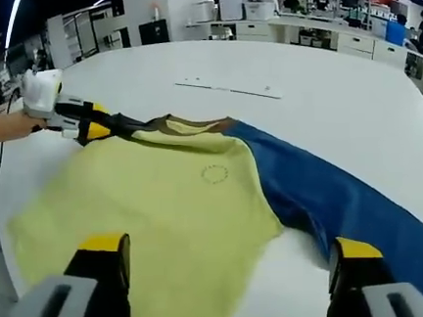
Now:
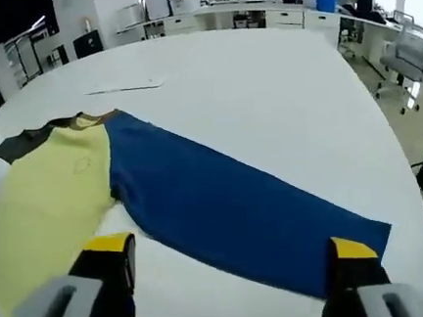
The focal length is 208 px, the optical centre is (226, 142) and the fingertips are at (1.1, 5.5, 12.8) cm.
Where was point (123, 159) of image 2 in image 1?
[277, 179]
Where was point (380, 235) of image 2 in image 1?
out of view
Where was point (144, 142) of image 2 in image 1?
[290, 160]
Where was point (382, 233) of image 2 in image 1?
out of view
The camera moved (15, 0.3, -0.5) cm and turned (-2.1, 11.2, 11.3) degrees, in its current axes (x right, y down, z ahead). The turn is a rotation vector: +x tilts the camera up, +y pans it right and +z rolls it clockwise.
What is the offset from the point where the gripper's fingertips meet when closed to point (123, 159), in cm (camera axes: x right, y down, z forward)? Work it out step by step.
Same point in image 1: (277, 179)
Lens distortion: too large to triangulate
Estimated depth ≈ 24.6 cm
Right of the camera ≈ -13.3 cm
Down from the camera ≈ 2.3 cm
Offset = (right, down, depth) - fingertips = (-13.3, 2.3, 24.6) - (1.1, 5.5, 12.8) = (-14.4, -3.2, 11.8) cm
Between the fingers? no
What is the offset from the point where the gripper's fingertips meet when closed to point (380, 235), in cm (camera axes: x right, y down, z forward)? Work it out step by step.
Same point in image 1: out of view, so can't triangulate
Estimated depth ≈ 13.9 cm
Right of the camera ≈ 14.4 cm
Down from the camera ≈ 8.7 cm
Offset = (right, down, depth) - fingertips = (14.4, 8.7, 13.9) - (1.1, 5.5, 12.8) = (13.3, 3.2, 1.1) cm
Between the fingers? no
